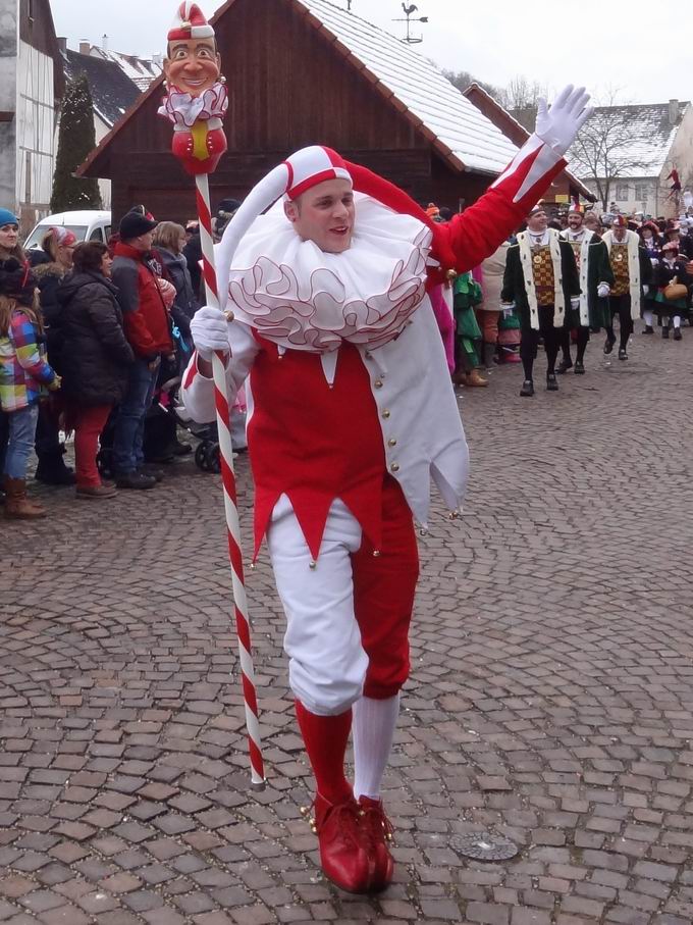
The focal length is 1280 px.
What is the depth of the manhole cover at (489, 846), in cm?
381.1
